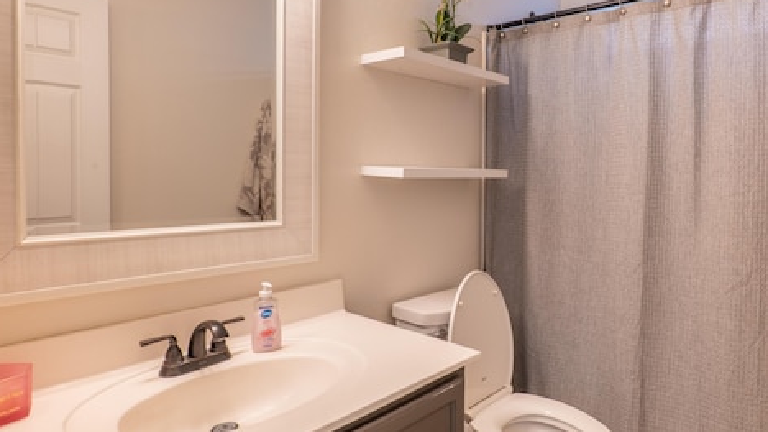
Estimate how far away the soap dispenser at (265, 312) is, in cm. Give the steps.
Edge pixels: (266, 281), (266, 352)
Actual span ≈ 17.8 cm
Span in the image = 352 - 281 = 71 px
Focal length ≈ 490 px
Distance = focal length · actual span / span in the image = 490 · 17.8 / 71 = 122.8 cm
